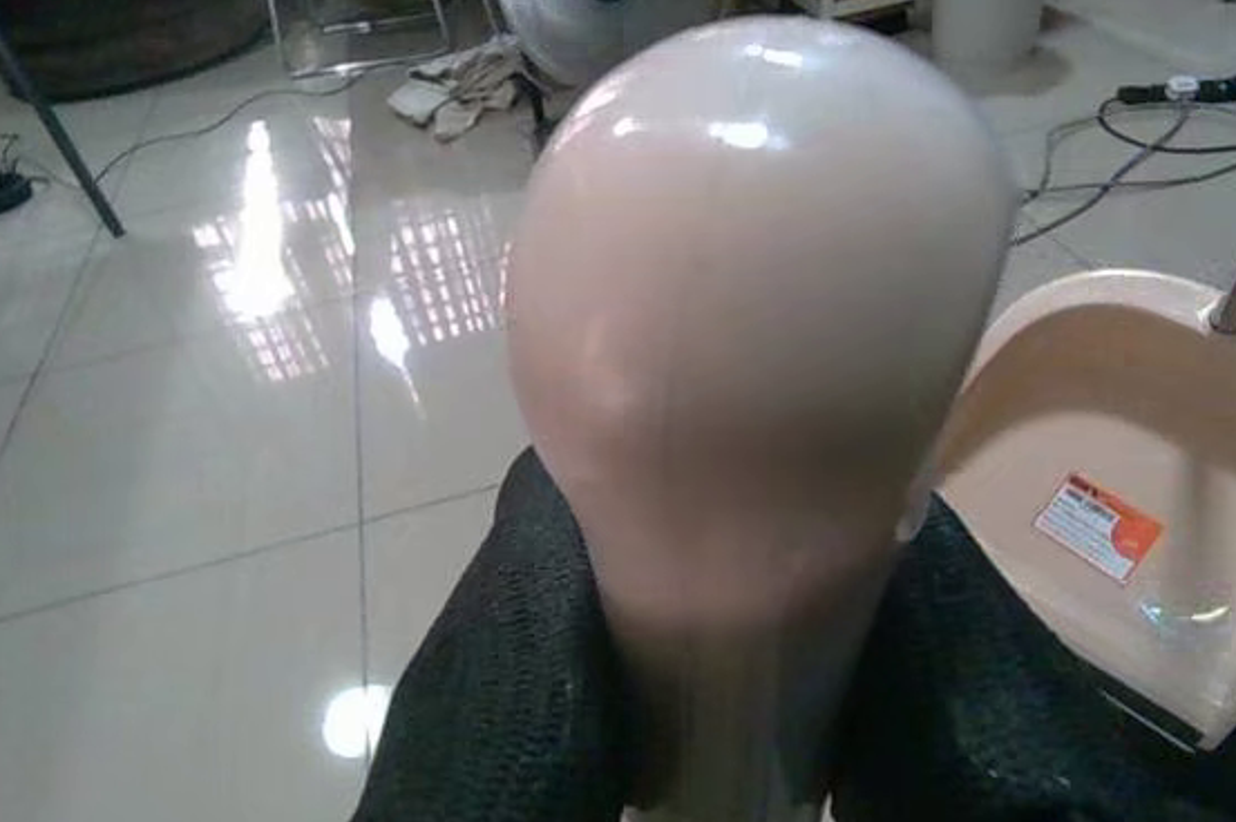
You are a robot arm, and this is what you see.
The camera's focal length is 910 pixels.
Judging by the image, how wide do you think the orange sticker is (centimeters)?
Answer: The orange sticker: about 4.1 centimetres.
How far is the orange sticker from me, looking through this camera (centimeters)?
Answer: 53.3 centimetres.
